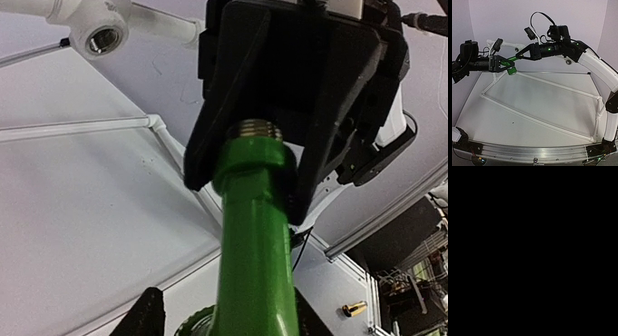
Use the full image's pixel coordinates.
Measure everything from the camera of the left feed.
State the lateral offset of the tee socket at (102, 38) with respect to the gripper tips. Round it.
Left: 8 cm
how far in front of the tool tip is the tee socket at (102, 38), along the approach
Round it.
Around 14 cm
